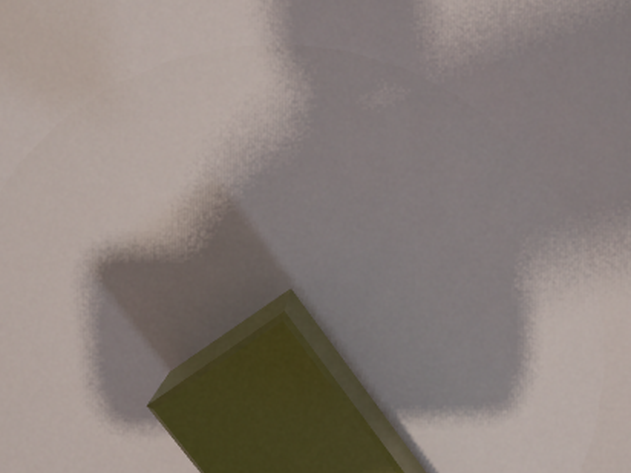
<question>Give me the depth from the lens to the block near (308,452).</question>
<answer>5.8 in</answer>
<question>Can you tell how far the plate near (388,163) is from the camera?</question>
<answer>6.3 in</answer>
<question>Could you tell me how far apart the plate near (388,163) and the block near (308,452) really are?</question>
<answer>2.6 in</answer>
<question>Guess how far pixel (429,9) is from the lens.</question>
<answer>6.0 in</answer>
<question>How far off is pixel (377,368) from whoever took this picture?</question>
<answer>6.6 in</answer>
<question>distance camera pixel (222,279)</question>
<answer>6.5 in</answer>
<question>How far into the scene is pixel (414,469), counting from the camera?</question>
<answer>6.3 in</answer>
